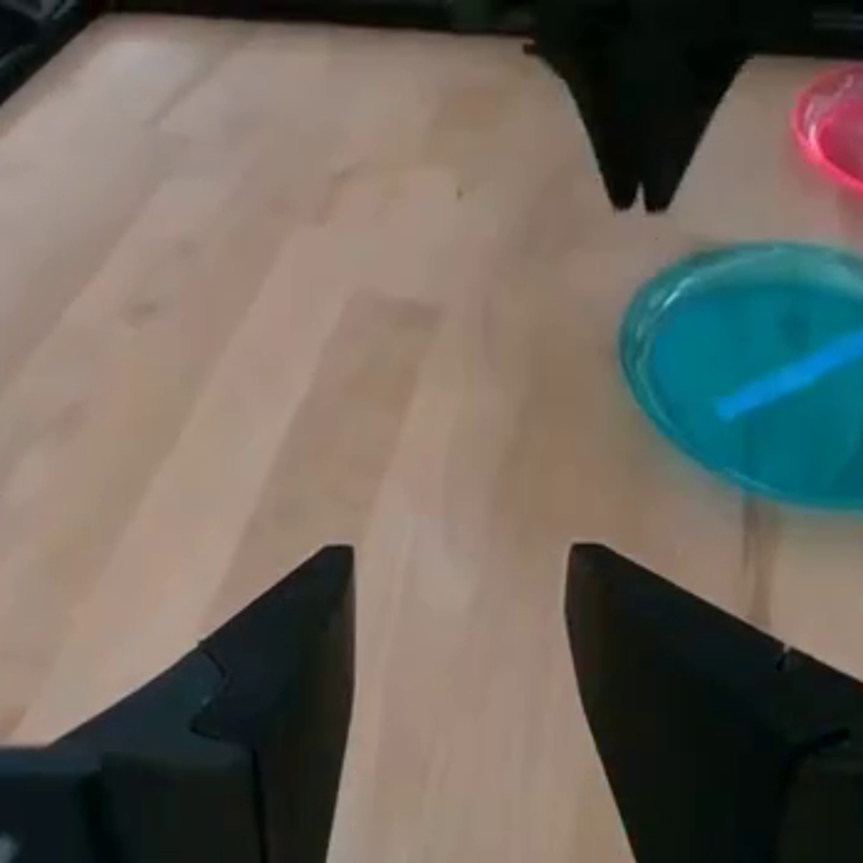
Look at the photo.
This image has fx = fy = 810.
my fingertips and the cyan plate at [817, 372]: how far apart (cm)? 30.5 cm
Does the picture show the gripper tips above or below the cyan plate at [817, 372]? below
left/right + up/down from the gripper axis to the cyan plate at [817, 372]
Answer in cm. right: 17.8 cm and down: 3.0 cm
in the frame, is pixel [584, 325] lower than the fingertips no
